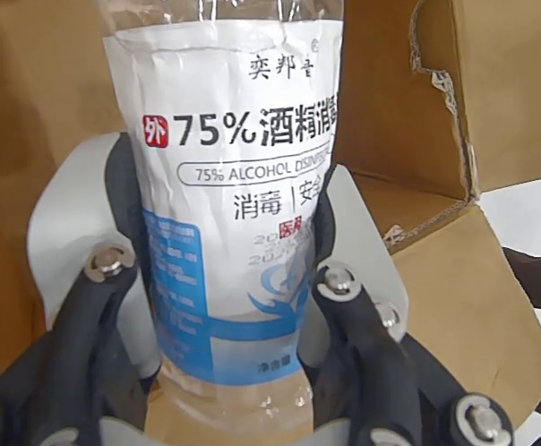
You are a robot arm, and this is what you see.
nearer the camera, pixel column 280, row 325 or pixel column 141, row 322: pixel column 141, row 322
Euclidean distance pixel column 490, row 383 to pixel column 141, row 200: 254 millimeters
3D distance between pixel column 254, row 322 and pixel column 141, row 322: 34 millimeters
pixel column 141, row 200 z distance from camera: 114 millimeters
